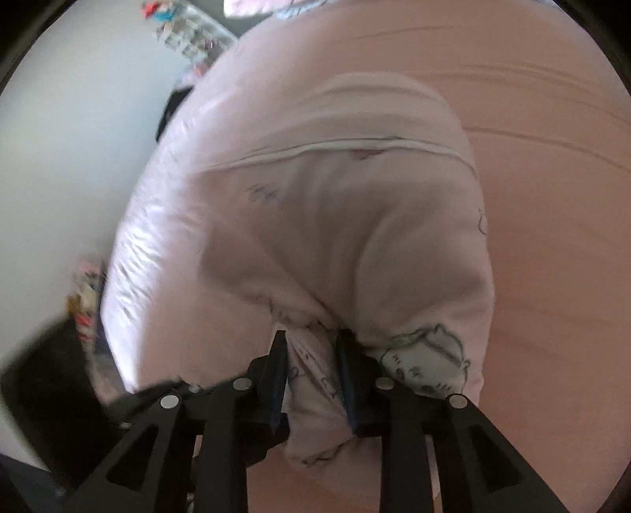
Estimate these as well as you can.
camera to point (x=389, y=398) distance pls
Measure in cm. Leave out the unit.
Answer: 6
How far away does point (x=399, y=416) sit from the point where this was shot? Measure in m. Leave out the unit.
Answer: 0.06
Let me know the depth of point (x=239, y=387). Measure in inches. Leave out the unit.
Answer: 3
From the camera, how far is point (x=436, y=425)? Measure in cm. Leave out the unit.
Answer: 6
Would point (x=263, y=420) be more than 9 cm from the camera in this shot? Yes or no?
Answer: No
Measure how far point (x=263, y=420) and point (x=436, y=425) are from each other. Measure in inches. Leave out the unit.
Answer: 2
